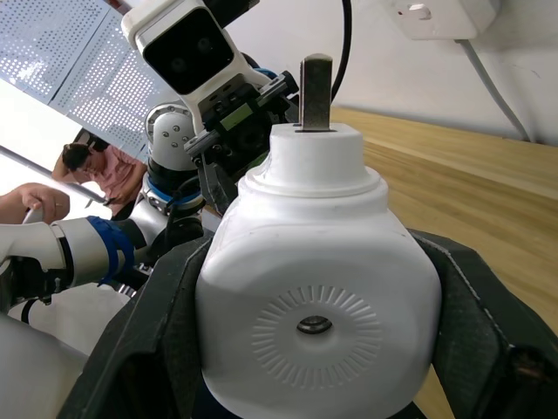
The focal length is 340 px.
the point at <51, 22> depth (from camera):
98.1 centimeters
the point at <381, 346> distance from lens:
7.6 centimeters
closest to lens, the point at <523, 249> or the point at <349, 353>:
the point at <349, 353>
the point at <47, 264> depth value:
28.9 centimeters
